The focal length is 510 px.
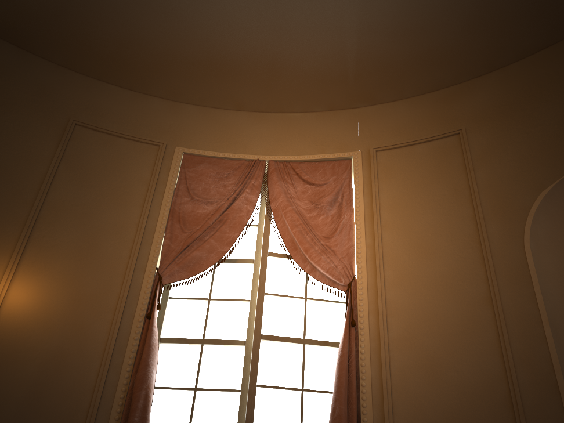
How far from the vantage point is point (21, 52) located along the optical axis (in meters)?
3.99

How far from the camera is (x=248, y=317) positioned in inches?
134

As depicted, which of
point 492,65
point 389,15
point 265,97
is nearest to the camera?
point 389,15

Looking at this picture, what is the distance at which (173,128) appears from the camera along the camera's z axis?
13.6ft

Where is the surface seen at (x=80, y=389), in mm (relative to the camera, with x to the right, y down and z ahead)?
(-1111, 983, 2836)

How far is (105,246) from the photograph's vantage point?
3.39 metres

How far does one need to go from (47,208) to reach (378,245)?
217 cm

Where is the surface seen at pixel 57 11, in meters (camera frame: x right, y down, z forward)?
(-1.57, -1.39, 3.74)

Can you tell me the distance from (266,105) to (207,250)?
1448 millimetres

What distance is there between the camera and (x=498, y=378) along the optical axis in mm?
2618

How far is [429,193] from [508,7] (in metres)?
1.35

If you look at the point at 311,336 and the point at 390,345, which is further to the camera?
the point at 311,336

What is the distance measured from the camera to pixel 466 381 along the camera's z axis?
2677 mm

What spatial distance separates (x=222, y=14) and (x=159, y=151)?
108 centimetres

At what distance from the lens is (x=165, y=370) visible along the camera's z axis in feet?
10.6

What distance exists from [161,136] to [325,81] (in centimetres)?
135

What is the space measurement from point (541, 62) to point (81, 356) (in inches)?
142

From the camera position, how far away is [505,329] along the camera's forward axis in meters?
2.73

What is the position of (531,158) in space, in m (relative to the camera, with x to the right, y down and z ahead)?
(1.61, -0.34, 3.28)

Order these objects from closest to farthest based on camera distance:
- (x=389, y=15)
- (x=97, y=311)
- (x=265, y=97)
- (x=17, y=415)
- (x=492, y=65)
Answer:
(x=17, y=415)
(x=97, y=311)
(x=389, y=15)
(x=492, y=65)
(x=265, y=97)

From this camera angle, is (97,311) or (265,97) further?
(265,97)

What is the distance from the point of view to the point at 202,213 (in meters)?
3.63
